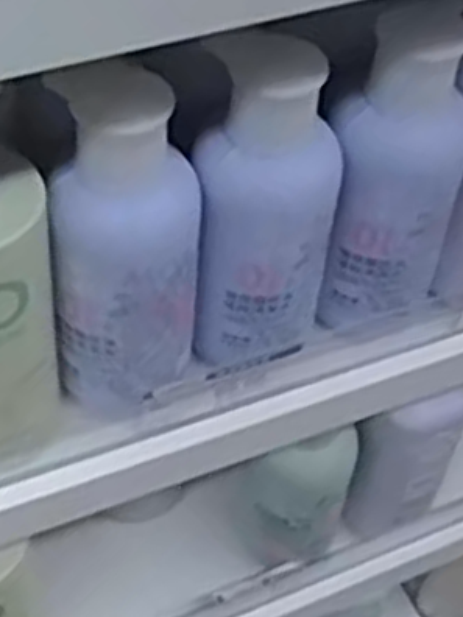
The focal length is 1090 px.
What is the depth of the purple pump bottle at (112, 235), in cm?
55.9
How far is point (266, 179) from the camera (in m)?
0.55
